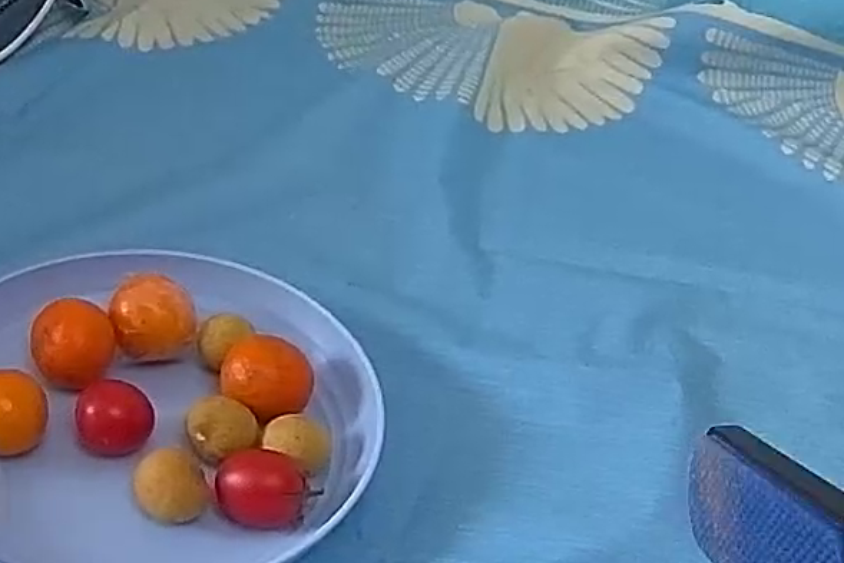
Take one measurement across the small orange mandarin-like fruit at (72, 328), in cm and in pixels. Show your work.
True size ≈ 3.9 cm
Endpoints: (72, 297), (72, 388)
Size in the image = 388 - 297 = 91 px
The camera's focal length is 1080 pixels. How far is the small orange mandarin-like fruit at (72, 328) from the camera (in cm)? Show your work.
Distance from the camera = focal length × true size / size in the image = 1080 × 3.9 / 91 = 46.3 cm
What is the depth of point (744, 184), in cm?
61.7
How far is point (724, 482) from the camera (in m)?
0.123
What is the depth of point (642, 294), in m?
0.528
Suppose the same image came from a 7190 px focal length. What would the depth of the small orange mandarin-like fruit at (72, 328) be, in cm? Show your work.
Distance from the camera = focal length × true size / size in the image = 7190 × 3.9 / 91 = 308.1 cm
